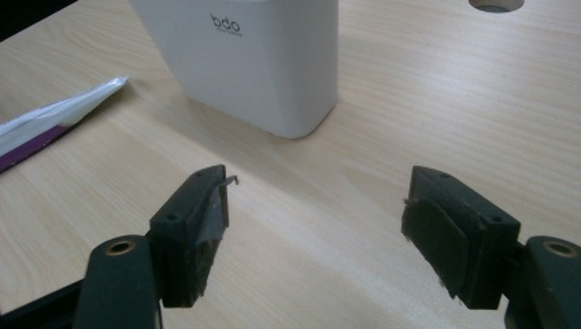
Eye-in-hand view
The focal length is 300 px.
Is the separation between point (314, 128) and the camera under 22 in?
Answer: Yes.
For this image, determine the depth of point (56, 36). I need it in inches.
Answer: I'd say 15.8 in.
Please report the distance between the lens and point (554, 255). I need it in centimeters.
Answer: Estimated at 6.1 cm.
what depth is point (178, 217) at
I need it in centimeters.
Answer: About 6.9 cm from the camera.
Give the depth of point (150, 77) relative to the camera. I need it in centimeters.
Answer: Around 31.1 cm.
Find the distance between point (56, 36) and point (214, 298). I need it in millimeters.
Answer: I'd say 436 mm.
